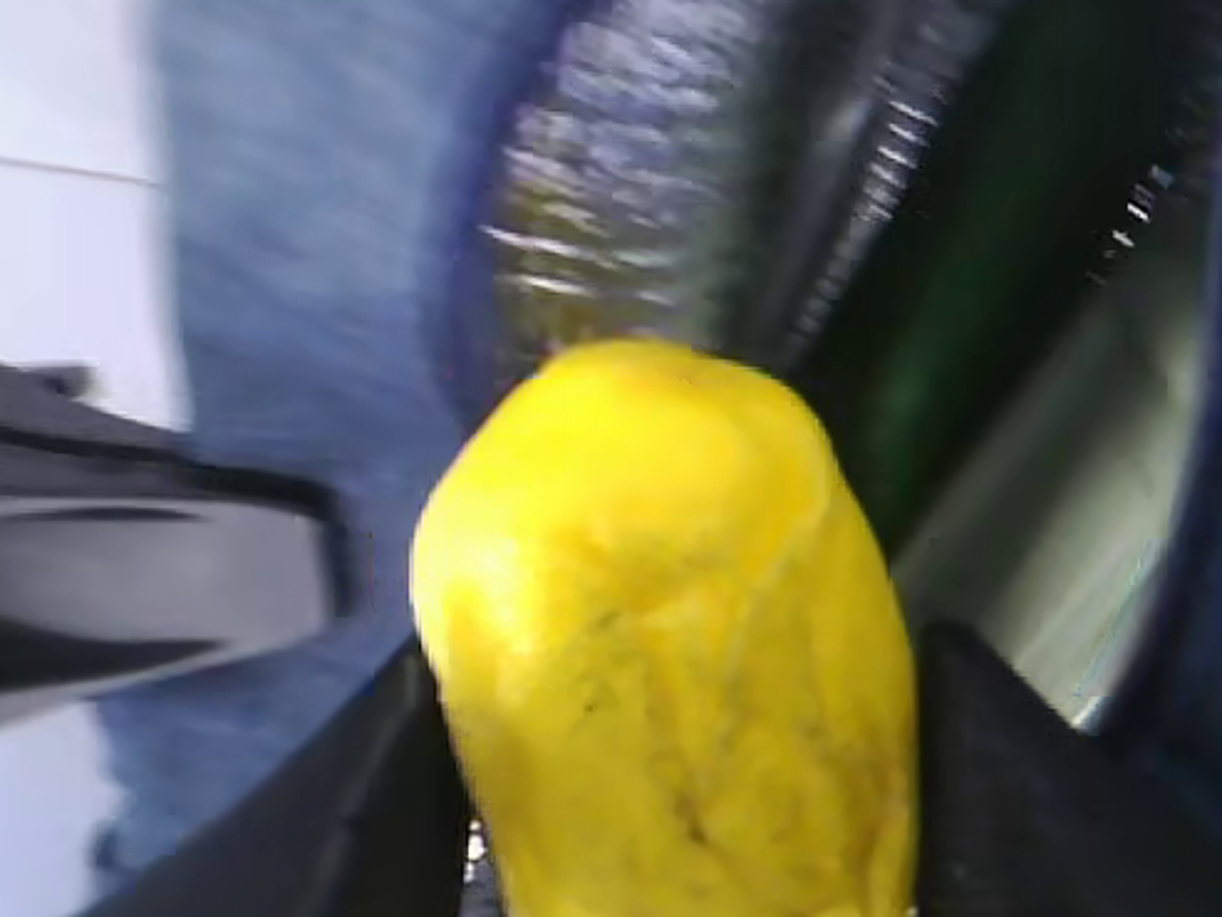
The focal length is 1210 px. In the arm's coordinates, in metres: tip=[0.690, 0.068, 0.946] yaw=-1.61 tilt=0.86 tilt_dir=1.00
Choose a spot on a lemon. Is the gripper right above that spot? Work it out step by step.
Lemon: at (672, 697)
Where the gripper would land: (684, 709)
Error right in the image ≈ 0.015 m
Error up in the image ≈ 0.007 m
Image right, in the arm's axes = (cos(yaw), sin(yaw)) = (cos(-1.61), sin(-1.61)) = (-0.039, -0.999)
Image up, in the arm's axes = (-sin(yaw), cos(yaw)) = (0.999, -0.039)
Move = error right × image right + error up × image up = 0.015 × (-0.039, -0.999) + 0.007 × (0.999, -0.039) = (0.006, -0.015) m
New position = tip + move = (0.690, 0.068) + (0.006, -0.015) = (0.696, 0.053) m
Distance to move = √(0.006² + (-0.015)²) = 0.016 m
Lined up (within 0.02 m)? 0.016 < 0.02, so yes
